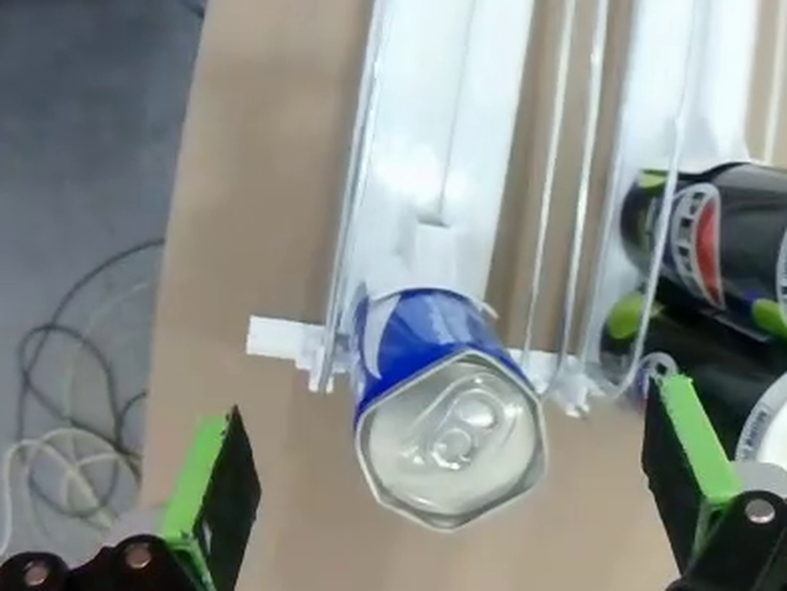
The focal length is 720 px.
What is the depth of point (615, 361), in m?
0.316
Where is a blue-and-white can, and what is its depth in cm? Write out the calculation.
Position in the image: (447, 425)
Edge pixels: (356, 411), (540, 405)
Span in the image = sqrt((540 - 356)**2 + (411 - 405)**2) = 184 px
Real span ~ 4.8 cm
Distance = focal length * real span / span in the image = 720 * 4.8 / 184 = 18.8 cm
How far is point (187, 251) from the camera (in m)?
0.311
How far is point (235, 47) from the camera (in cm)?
30.6
